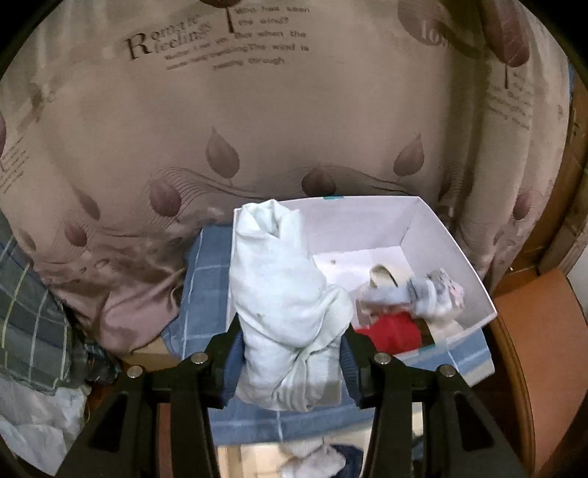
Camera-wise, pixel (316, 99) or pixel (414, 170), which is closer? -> Pixel (316, 99), I think.
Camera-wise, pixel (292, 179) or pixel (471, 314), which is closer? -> Pixel (471, 314), I think.
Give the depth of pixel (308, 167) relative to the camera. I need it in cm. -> Its depth is about 33.9 cm.
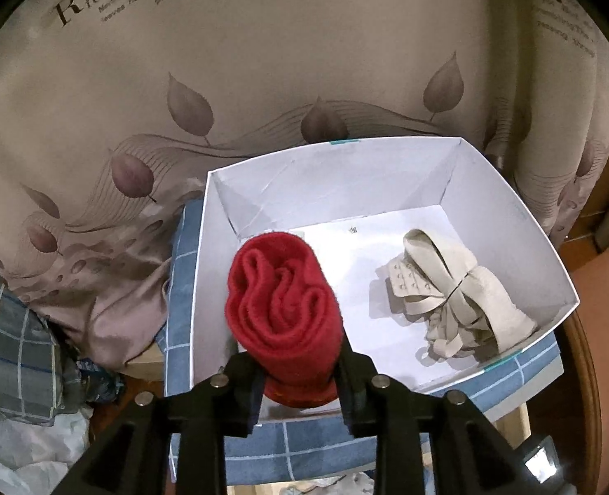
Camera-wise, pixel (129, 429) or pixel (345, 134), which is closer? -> Pixel (129, 429), I think.
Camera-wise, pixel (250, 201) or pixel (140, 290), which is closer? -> Pixel (250, 201), I think.
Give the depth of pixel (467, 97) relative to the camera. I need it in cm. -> Its depth is about 22.8 cm.
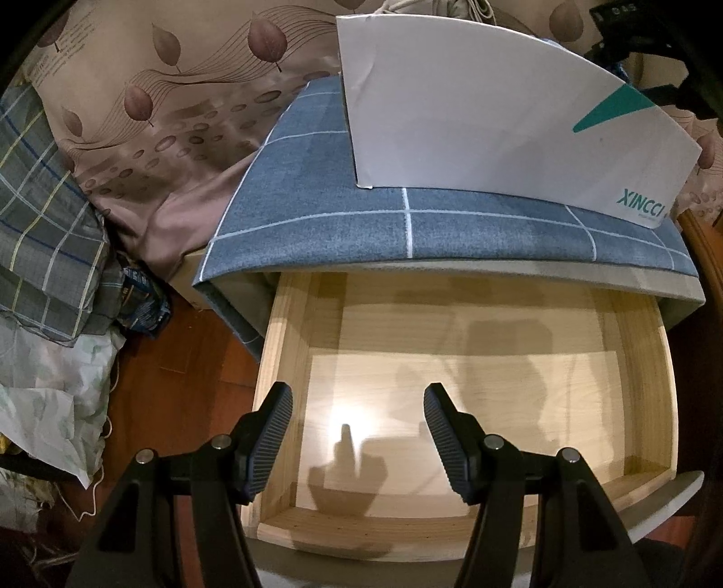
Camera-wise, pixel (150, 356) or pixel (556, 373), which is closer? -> Pixel (556, 373), I think.
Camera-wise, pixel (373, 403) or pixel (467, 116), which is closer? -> Pixel (467, 116), I think.
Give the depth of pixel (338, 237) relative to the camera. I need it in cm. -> Its depth is about 14.5 cm.
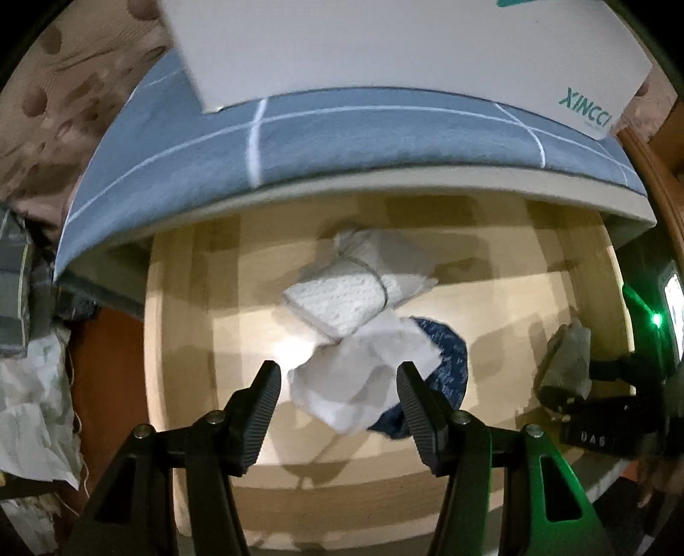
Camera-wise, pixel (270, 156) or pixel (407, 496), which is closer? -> Pixel (270, 156), I think.
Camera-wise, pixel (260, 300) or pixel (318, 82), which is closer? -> Pixel (318, 82), I think.
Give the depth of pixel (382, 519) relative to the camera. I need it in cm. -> Its depth is about 15.9 cm.
